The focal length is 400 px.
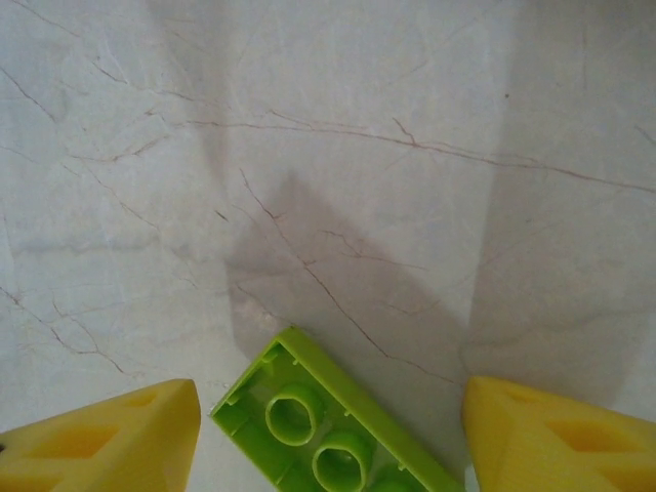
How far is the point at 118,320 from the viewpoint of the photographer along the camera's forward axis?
12.8cm

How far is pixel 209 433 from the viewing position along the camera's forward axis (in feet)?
0.396

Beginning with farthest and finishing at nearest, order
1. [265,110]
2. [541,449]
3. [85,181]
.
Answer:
[85,181] → [265,110] → [541,449]

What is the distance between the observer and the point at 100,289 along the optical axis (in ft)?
0.424

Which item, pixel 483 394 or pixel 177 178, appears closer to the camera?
pixel 483 394

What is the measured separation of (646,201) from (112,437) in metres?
0.107

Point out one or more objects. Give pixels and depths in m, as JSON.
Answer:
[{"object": "lone green lego", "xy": [308, 436], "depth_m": 0.095}]

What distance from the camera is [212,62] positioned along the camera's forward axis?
0.106 meters

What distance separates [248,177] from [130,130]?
4.2 cm

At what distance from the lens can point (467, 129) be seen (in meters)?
0.087

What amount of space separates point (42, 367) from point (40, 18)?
117mm

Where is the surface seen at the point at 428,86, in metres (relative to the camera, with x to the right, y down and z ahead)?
(0.023, -0.036, 0.089)

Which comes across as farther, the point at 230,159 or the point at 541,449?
the point at 230,159

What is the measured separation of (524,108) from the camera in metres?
0.083

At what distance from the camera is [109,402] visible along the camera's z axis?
0.078m

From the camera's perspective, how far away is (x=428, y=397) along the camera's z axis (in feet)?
0.317

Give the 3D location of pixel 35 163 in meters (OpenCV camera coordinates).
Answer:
(-0.096, -0.028, 0.133)

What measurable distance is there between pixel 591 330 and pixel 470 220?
3.3 cm
